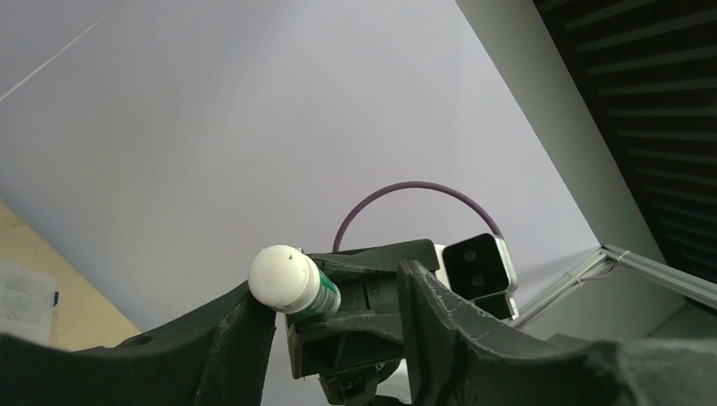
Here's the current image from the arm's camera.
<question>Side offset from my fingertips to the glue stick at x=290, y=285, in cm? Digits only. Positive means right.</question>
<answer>-1.3</answer>
